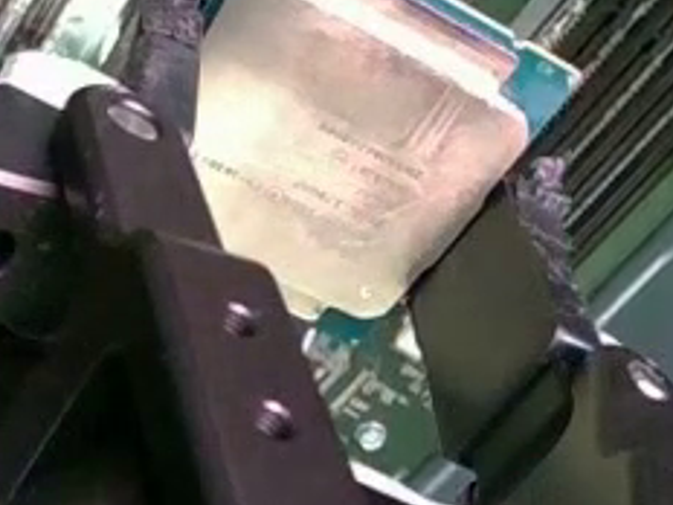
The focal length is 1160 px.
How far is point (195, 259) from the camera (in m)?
0.09
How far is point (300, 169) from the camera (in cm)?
14.6
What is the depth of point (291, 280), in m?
0.16
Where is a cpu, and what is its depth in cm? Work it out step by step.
Location: (364, 129)
Edge pixels: (200, 43), (477, 212)
Apparent span = sqrt((477 - 200)**2 + (212 - 43)**2) = 324 px
True span ~ 4.2 cm
Depth = focal length * true span / apparent span = 1160 * 4.2 / 324 = 15.0 cm
